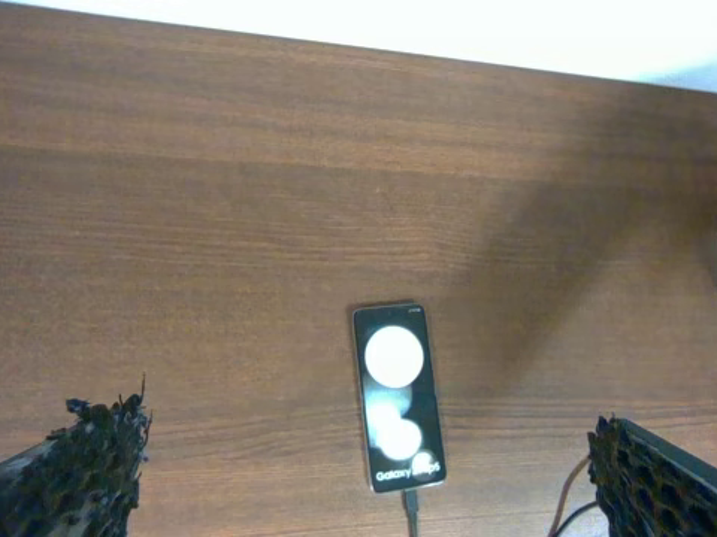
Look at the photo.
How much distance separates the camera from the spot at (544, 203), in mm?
536 mm
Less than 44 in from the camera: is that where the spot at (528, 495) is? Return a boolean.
true
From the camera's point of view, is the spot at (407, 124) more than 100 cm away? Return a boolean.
false
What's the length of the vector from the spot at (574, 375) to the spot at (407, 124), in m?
0.319 m
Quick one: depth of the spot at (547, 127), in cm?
56.2 cm
